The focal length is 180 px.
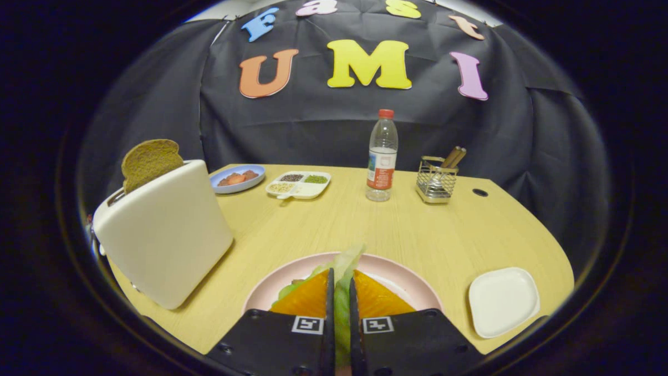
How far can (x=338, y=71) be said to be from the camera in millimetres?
594

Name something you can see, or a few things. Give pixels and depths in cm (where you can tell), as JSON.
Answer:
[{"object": "counter", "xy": [375, 222], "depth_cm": 33.0}, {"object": "water bottle", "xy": [382, 155]}, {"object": "empty white tray", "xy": [503, 301]}, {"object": "bread slice", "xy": [149, 162]}, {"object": "bench", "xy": [403, 227], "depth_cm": 30.6}, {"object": "wire caddy", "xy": [437, 180]}]

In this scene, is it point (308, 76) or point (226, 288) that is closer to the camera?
point (226, 288)

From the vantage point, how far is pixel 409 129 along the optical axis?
645 millimetres

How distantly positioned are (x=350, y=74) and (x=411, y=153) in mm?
470

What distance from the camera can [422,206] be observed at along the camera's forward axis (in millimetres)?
372

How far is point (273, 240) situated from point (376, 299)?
0.781ft

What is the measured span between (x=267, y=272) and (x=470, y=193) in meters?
0.560

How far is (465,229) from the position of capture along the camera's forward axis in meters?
0.275

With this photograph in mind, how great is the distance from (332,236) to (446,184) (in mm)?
303

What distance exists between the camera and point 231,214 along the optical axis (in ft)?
1.186

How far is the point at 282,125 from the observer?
2.337 feet

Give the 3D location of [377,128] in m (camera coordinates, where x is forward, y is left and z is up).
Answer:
(0.348, -0.089, 0.144)

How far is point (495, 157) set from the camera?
0.570 m

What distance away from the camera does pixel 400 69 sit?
539 mm

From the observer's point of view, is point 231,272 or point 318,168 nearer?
point 231,272

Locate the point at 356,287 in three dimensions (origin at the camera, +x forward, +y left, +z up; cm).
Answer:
(10.3, -1.4, -7.8)

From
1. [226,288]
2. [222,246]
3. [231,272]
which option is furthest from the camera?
[222,246]
